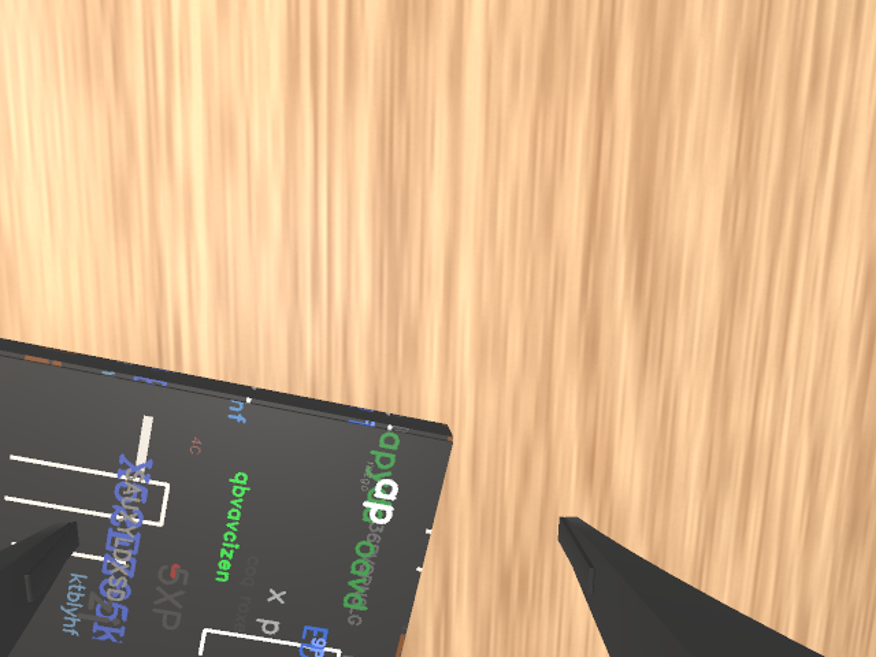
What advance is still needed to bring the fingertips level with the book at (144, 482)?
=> about 21 millimeters
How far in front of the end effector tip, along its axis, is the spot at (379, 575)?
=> about 21 millimeters
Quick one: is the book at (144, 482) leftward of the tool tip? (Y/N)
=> Y
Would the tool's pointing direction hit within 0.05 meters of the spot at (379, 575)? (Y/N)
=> Y
